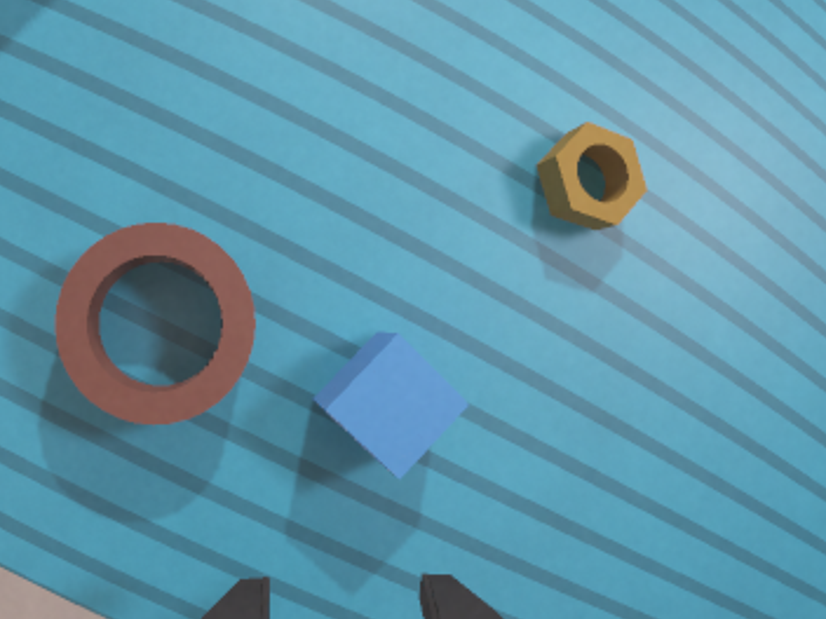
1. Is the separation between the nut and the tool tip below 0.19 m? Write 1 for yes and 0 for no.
1
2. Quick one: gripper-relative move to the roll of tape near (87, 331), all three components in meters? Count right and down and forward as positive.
(-0.059, -0.047, +0.034)
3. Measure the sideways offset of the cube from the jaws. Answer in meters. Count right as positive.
+0.012
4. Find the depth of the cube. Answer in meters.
0.175
